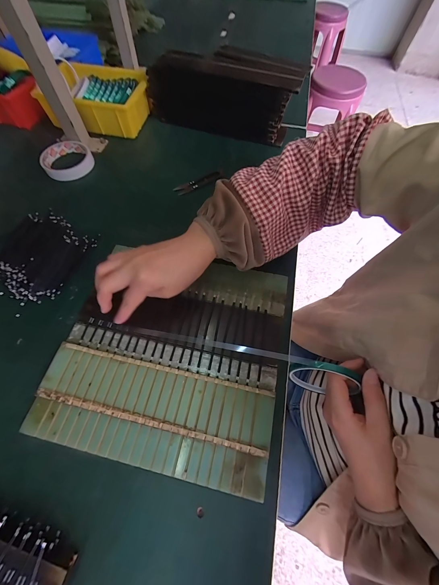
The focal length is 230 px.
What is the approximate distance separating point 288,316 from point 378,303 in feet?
0.34

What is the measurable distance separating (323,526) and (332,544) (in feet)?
0.12

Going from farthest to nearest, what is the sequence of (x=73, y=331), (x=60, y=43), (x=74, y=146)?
(x=60, y=43)
(x=74, y=146)
(x=73, y=331)

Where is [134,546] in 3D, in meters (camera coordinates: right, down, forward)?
(-0.080, 0.239, 0.217)

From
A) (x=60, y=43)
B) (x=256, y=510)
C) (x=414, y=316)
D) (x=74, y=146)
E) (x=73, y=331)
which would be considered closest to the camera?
(x=414, y=316)

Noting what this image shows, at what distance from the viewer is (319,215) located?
1.078ft

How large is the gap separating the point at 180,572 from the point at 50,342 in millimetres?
281

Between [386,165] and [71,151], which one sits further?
[71,151]

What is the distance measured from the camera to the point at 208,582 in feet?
0.69

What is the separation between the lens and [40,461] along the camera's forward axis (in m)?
0.24

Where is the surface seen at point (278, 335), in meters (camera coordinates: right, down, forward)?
(0.077, 0.056, 0.302)

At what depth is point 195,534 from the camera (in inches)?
8.74

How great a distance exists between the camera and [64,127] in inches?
16.93

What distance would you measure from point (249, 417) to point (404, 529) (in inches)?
6.43

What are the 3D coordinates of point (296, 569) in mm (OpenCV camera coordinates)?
(242, 872, 729)

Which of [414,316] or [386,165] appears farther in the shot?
[386,165]

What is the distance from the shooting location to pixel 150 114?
506 millimetres

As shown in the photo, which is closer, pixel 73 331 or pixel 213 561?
pixel 213 561

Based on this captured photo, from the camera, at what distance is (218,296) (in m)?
0.33

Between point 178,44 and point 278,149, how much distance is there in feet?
1.80

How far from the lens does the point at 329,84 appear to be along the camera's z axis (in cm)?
103.5

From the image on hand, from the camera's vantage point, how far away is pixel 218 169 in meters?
0.44

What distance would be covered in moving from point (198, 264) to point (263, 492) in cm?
24.4
